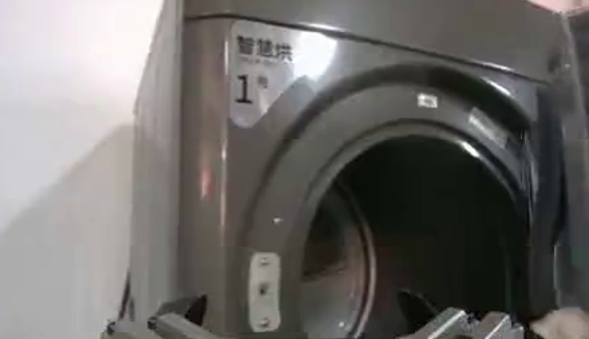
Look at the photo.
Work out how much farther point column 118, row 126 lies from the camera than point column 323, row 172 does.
Depth difference is 57.9 cm.
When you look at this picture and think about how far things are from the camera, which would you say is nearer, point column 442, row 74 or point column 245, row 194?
That's point column 245, row 194.
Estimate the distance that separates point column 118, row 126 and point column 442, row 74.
Just about 80.7 cm.
